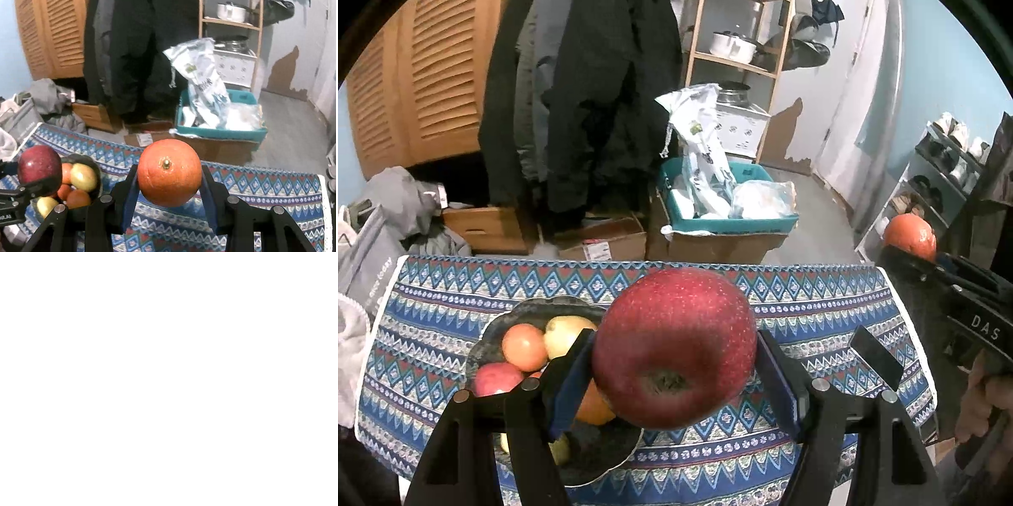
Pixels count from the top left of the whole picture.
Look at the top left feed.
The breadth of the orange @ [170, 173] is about 41 mm.
